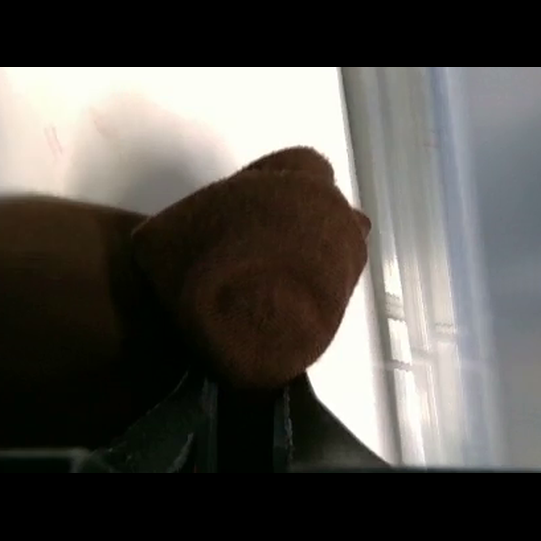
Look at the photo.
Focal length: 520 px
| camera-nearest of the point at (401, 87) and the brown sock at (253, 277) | the brown sock at (253, 277) |
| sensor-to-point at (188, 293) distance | 10.5 centimeters |
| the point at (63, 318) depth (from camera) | 11.1 centimeters |
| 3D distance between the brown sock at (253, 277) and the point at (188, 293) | 1.4 centimeters |
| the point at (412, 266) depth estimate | 24.4 centimeters |
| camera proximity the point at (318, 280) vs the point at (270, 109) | the point at (318, 280) |
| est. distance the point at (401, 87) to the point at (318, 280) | 17.2 centimeters |
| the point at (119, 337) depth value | 11.5 centimeters |
